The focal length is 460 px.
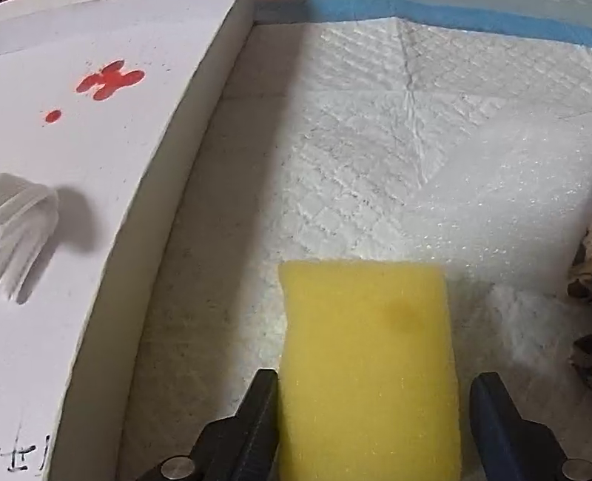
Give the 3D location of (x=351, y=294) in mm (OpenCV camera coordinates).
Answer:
(13, 13, 109)

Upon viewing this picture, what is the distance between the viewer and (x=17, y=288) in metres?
0.150

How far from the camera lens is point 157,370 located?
0.434 ft

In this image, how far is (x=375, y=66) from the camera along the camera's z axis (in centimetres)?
21.6

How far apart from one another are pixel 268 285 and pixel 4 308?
4.09 inches

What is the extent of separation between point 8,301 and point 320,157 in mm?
135

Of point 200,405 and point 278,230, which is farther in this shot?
point 278,230

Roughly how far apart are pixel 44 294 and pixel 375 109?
6.12 inches

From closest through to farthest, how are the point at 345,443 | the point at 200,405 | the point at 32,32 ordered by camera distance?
the point at 345,443 → the point at 200,405 → the point at 32,32

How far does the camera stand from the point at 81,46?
0.841ft

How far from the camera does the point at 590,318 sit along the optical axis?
5.10 inches

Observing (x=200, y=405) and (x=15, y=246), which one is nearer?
(x=200, y=405)

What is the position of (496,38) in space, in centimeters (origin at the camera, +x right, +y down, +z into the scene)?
(11.6, -12.6, 23.8)

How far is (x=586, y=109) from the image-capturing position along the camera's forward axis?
197mm

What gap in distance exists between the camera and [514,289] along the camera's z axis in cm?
13.9

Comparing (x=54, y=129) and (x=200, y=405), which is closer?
(x=200, y=405)

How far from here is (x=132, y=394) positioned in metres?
0.128

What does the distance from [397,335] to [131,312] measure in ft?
0.250

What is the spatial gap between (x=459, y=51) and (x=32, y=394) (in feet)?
0.838

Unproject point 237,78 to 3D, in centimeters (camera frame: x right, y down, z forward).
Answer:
(-3.1, -8.0, 21.6)

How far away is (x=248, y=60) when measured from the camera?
22.7cm

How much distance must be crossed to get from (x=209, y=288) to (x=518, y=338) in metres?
0.101

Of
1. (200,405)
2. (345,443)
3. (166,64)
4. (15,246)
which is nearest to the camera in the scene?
(345,443)
